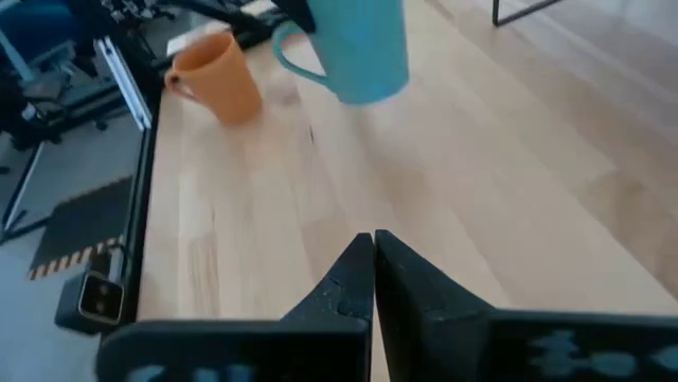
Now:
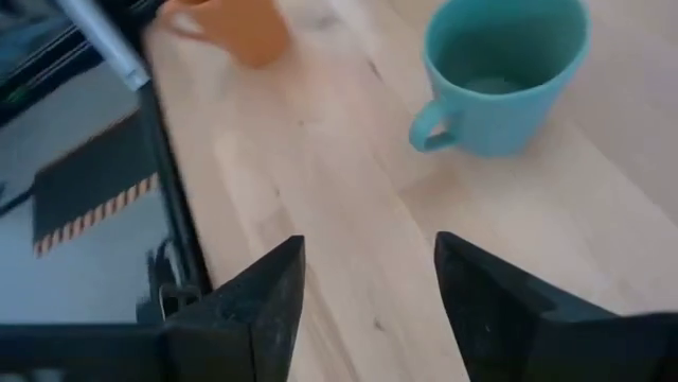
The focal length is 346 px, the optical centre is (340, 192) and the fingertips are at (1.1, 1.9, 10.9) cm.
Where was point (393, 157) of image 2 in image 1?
[305, 202]
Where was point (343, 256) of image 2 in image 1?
[245, 273]
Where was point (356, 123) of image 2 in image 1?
[286, 174]
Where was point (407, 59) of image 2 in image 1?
[336, 133]
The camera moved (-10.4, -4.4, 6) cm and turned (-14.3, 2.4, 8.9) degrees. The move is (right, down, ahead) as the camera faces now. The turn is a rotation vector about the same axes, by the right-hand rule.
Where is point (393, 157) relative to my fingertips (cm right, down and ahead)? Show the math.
Match in image 1: (305, 202)
Lens distortion: small
Corrected for the turn = (305, 202) rotated by (14.3, -2.4, -8.9) degrees = (285, 121)
Disparity in x = 285 − 393 = -108 px
Pixels from centre = 285 − 340 = -55 px
Depth = (focal length × move right − pixels from centre × move ahead) ÷ disparity = (346 × (-10.4) − (-55) × 6) ÷ (-108) = (-3598.4 − (-330)) ÷ (-108) = -3268.4 ÷ (-108) = 30.3 cm
Right of the camera = (x − centre x) × depth ÷ focal length = (393 − 340) × 30.3 ÷ 346 = 4.6 cm
Down from the camera = (y − centre y) × depth ÷ focal length = (157 − 192) × 30.3 ÷ 346 = -3.1 cm
From the fingertips = (right, down, depth) − fingertips = (4.6, -3.1, 30.3) − (1.1, 1.9, 10.9) = (3.5, -5.0, 19.4) cm
If I closed now, would that point be between the fingertips? no
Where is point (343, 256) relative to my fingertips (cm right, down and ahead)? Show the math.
Match in image 1: (245, 273)
Lens distortion: small
Corrected for the turn = (245, 273) rotated by (14.3, -2.4, -8.9) degrees = (239, 200)
Disparity in x = 239 − 343 = -104 px
Pixels from centre = 239 − 340 = -101 px
Depth = (focal length × move right − pixels from centre × move ahead) ÷ disparity = (346 × (-10.4) − (-101) × 6) ÷ (-104) = (-3598.4 − (-606)) ÷ (-104) = -2992.4 ÷ (-104) = 28.8 cm
Right of the camera = (x − centre x) × depth ÷ focal length = (343 − 340) × 28.8 ÷ 346 = 0.2 cm
Down from the camera = (y − centre y) × depth ÷ focal length = (256 − 192) × 28.8 ÷ 346 = 5.3 cm
From the fingertips = (right, down, depth) − fingertips = (0.2, 5.3, 28.8) − (1.1, 1.9, 10.9) = (-0.9, 3.4, 17.9) cm
If I closed now, would that point be between the fingertips? no
